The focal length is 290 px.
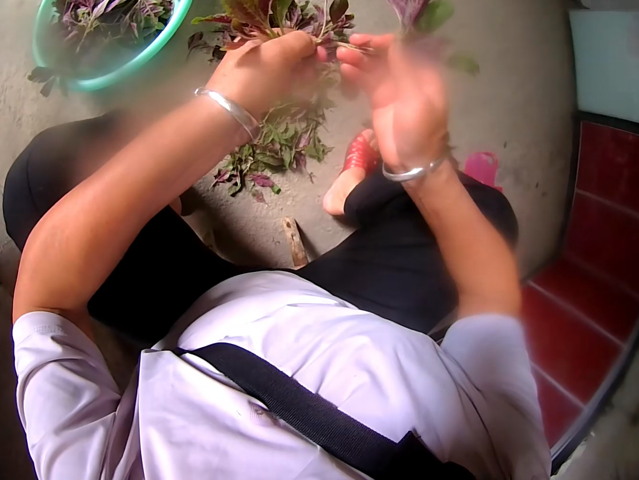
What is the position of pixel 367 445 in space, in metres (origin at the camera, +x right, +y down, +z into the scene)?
(0.027, 0.123, 0.141)

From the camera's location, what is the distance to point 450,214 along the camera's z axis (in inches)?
10.09

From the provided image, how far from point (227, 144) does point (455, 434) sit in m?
0.258

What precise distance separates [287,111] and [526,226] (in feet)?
3.716

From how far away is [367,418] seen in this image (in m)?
0.165

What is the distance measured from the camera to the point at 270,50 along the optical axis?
0.167m

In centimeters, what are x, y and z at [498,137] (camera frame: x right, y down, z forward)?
(64.6, -36.5, 86.8)

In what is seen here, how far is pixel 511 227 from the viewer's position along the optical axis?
0.341 m

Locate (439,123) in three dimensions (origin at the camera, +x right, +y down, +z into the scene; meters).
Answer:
(0.098, -0.094, 0.211)

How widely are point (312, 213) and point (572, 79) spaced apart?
5.134ft

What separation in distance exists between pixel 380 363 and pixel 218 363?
0.116 meters

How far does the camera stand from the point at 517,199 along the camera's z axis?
1012 millimetres

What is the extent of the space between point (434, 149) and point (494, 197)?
19.0 centimetres

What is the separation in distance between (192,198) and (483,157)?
0.848 m

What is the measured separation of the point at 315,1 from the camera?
50.8 cm

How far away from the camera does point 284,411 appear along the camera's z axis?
161 millimetres

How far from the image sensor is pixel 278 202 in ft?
2.241

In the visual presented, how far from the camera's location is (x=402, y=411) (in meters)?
0.167
